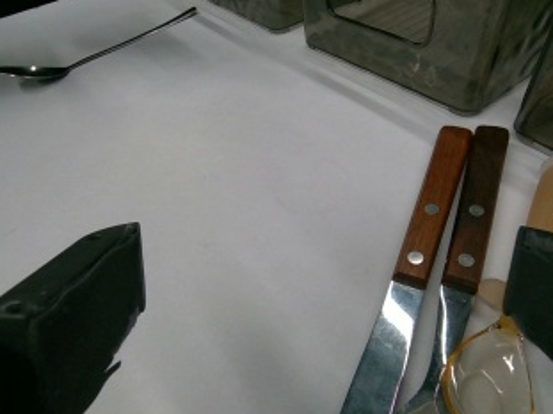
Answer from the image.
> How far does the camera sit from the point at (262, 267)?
about 6.6 inches
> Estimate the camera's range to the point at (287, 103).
about 9.8 inches
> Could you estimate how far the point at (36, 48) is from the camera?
about 15.0 inches
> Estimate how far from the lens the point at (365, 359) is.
about 5.2 inches
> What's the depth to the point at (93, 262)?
about 2.8 inches
